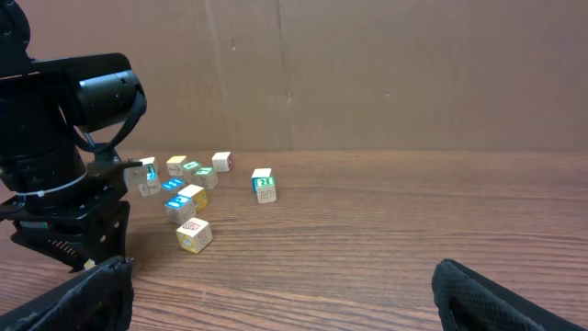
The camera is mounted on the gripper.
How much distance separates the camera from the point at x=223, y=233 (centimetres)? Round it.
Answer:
42cm
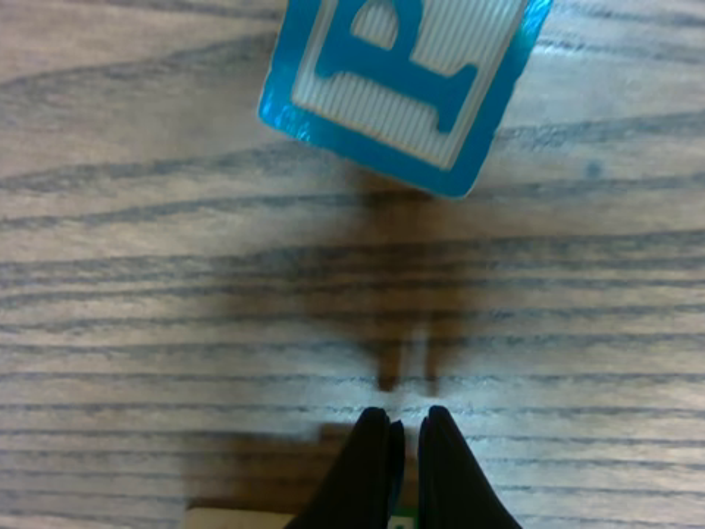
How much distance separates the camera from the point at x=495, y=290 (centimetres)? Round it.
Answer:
10cm
